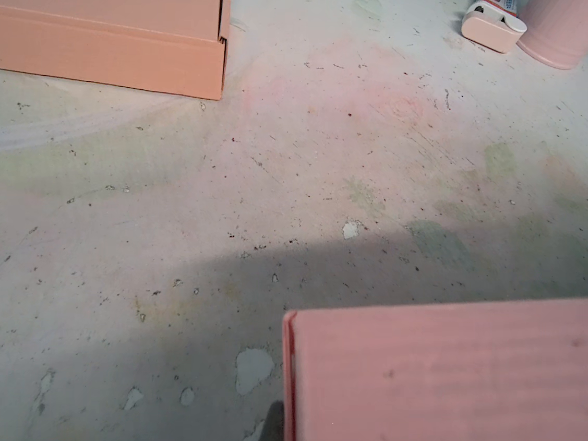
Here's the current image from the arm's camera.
The distance separating the box located at (87, 9) from the fingertips is 25.3 cm.
